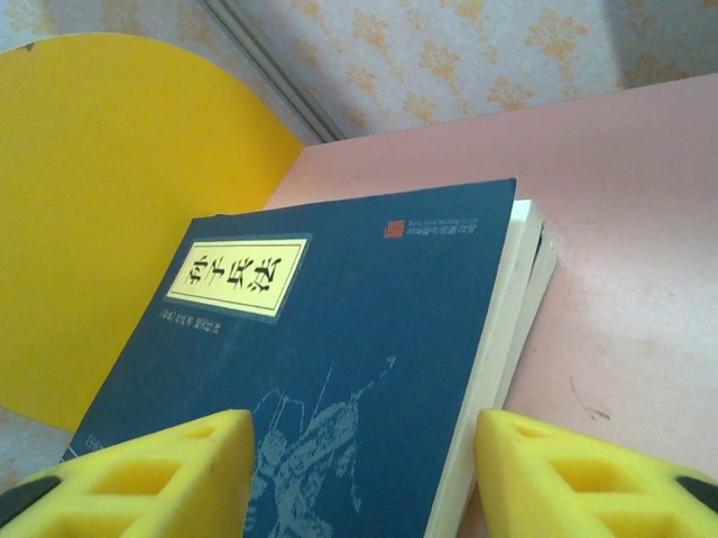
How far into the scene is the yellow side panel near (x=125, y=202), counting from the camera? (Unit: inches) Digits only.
8.4

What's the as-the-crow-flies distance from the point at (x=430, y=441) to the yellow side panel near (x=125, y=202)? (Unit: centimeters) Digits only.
18.9

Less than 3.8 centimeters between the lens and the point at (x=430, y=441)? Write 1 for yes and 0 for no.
0

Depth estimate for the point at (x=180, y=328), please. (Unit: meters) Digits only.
0.189

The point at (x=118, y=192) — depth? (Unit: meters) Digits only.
0.210

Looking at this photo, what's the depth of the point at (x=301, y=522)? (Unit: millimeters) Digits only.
104

